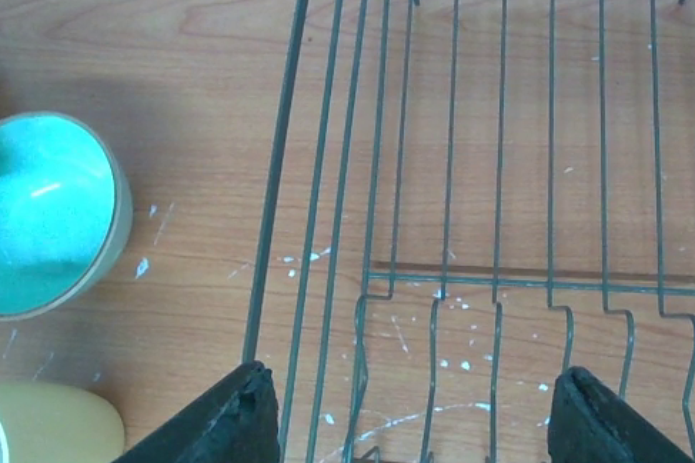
Q1. Would you say the small pale green bowl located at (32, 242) is left or right of the gripper?
A1. From the hand's current position, the small pale green bowl is to the left.

Q2. How far in front of the end effector tip, along its axis, is the small pale green bowl?
A2. Depth-wise, along the approach, the small pale green bowl lies in front of the fingers by 8.9 inches.

